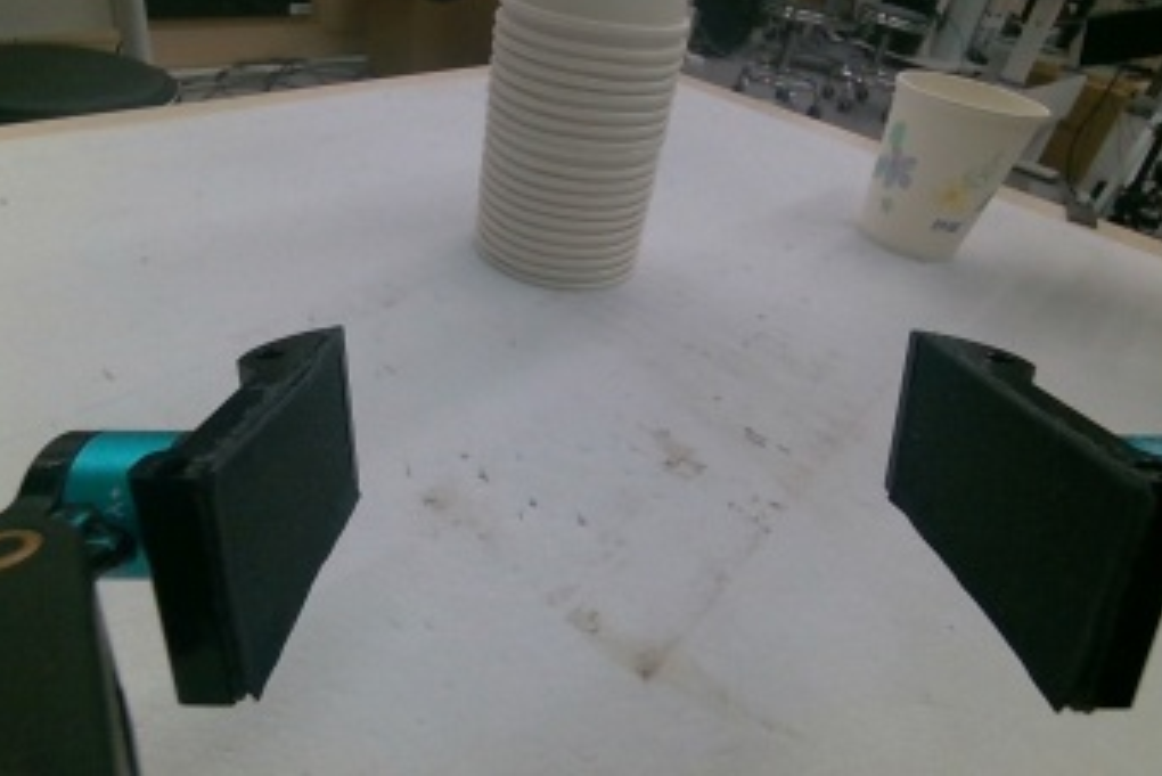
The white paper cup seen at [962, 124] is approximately 5.7 cm in width.
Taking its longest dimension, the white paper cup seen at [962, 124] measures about 9.9 cm.
